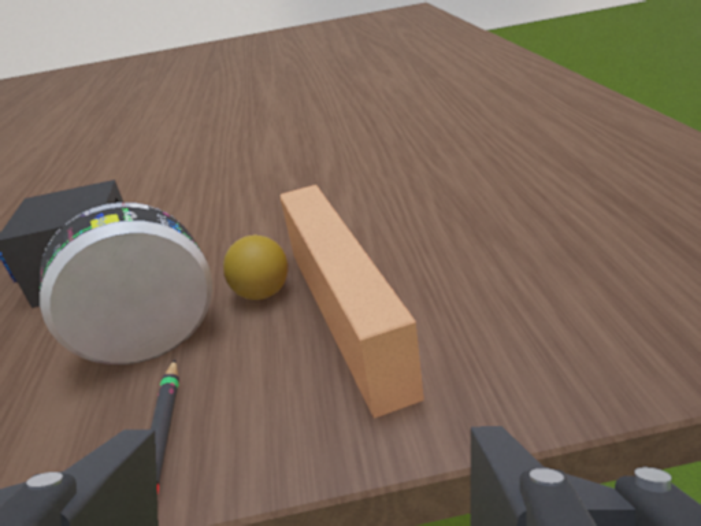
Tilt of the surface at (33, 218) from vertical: 90 deg
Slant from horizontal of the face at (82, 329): 90 deg
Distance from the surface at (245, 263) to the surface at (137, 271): 6.3 cm
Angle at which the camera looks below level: 32 deg
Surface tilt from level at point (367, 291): 0 deg
